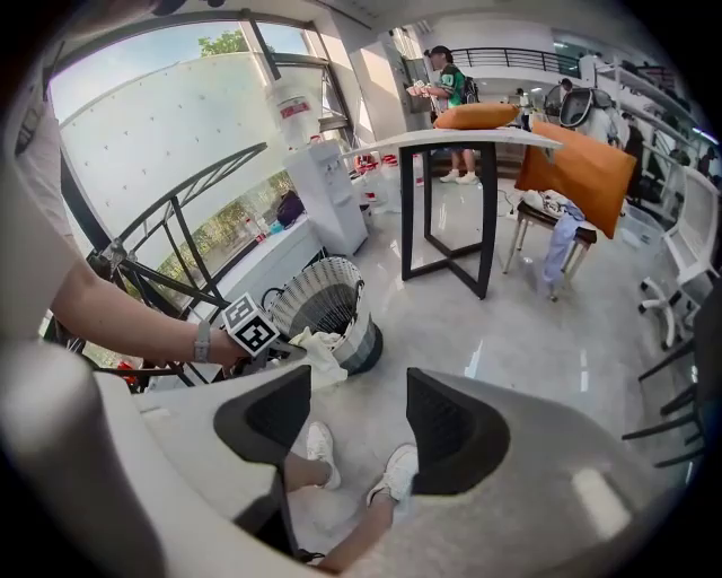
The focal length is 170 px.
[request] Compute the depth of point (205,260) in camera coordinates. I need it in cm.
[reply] 97.2
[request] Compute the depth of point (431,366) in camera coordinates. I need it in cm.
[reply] 67.1
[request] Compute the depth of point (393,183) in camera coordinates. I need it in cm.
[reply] 149.1
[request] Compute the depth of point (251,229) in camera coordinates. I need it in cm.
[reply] 108.4
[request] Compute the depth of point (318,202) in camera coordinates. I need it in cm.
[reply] 109.9
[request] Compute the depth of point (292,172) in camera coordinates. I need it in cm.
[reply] 99.1
